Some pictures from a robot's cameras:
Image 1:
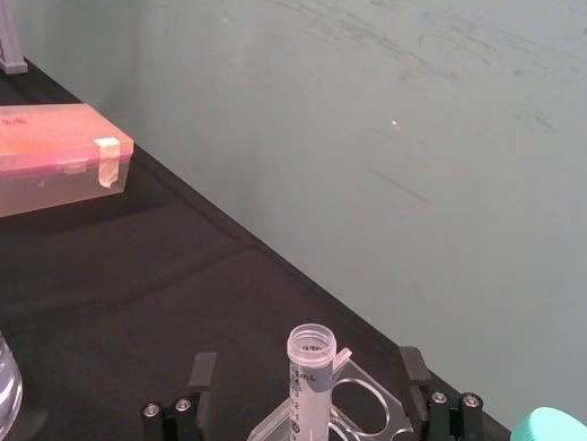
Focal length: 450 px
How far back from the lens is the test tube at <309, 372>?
6.4 inches

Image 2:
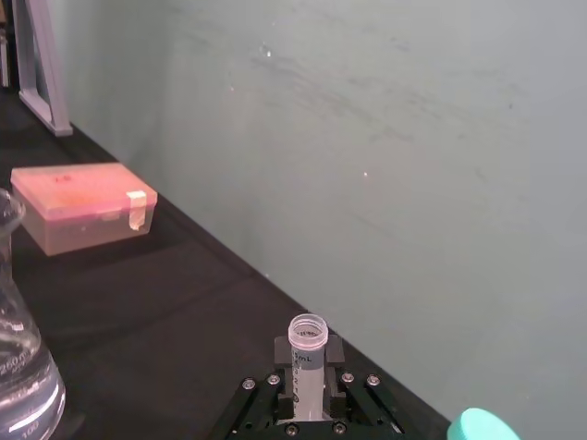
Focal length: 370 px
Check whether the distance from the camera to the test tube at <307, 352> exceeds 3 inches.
yes

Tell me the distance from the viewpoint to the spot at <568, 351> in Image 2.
22.4 inches

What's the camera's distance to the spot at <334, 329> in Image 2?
32.9 inches

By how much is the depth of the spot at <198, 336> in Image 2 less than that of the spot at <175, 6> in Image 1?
21.1 inches

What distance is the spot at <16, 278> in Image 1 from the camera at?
11.7 inches

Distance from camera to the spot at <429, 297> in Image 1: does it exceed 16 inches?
yes

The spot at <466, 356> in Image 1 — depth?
28.5 inches

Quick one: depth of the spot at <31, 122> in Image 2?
22.2 inches

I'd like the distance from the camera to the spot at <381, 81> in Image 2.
25.7 inches

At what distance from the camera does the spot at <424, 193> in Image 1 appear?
26.9 inches

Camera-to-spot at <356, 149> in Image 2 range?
27.8 inches

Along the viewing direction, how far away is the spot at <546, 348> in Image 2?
23.1 inches

